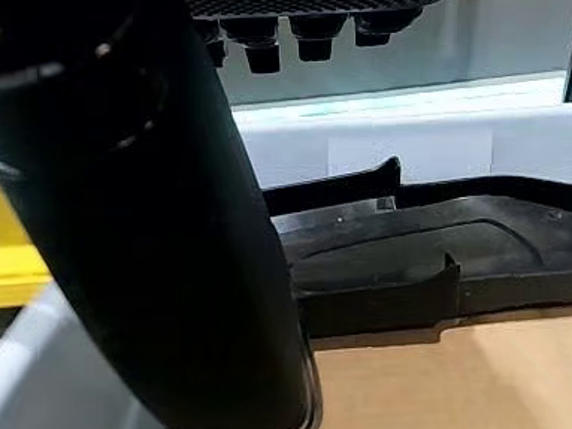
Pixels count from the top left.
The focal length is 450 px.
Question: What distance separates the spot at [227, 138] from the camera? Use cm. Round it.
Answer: It's about 7 cm away.

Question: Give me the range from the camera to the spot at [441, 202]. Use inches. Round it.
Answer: It's 12 in away.

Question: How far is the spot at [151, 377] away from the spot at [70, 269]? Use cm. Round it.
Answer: Roughly 3 cm in a straight line.

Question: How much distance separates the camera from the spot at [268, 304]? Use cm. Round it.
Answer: That's 8 cm.

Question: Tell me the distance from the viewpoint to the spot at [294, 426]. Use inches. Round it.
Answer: The camera is 4 in from the spot at [294, 426].

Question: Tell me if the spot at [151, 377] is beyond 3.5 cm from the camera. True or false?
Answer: True.

